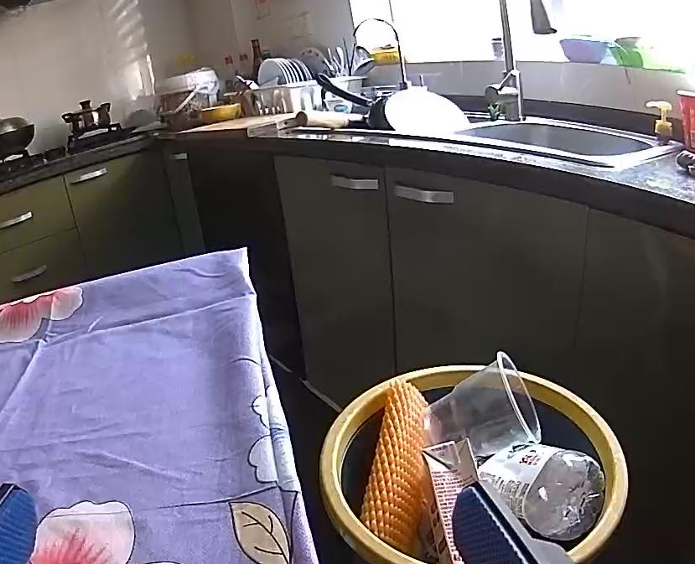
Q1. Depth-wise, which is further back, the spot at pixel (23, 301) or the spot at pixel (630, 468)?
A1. the spot at pixel (630, 468)

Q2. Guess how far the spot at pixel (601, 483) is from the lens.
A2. 12.6 inches

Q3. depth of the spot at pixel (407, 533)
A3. 13.9 inches

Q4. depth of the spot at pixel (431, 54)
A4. 59.3 inches

